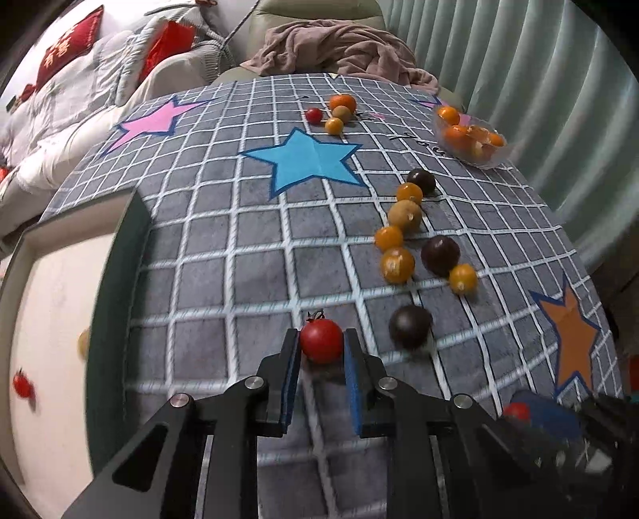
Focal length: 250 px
If the camera were focused on the red tomato @ (320, 335), would switching to the cherry tomato @ (314, 116) mean focusing nearer?
Answer: No.
Would the red tomato @ (320, 335) lead if the red tomato @ (320, 335) and the cherry tomato @ (314, 116) got reeled in toward the camera together?
Answer: Yes.
If someone viewed this photo upside down, would the red tomato @ (320, 335) look higher than the cherry tomato @ (314, 116) to them?
Answer: Yes.
